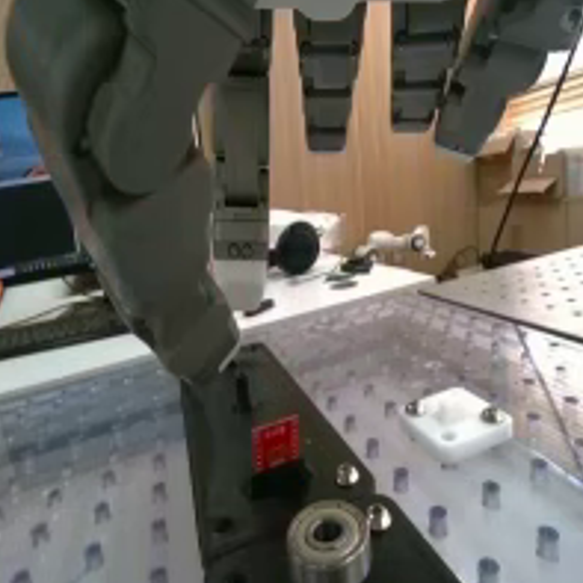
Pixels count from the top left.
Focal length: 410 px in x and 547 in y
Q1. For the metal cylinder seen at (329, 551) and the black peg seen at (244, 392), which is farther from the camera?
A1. Looks like the black peg.

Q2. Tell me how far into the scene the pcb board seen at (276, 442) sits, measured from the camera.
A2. 16.3 centimetres or so.

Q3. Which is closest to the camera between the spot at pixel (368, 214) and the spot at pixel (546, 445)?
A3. I'd say the spot at pixel (546, 445).

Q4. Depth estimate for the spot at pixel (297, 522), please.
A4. The camera is 11.9 centimetres from the spot at pixel (297, 522).

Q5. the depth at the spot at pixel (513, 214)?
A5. Looks like 281.0 centimetres.

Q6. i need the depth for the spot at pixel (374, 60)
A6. About 273.4 centimetres.

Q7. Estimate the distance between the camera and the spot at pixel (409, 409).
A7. Estimated at 19.8 centimetres.

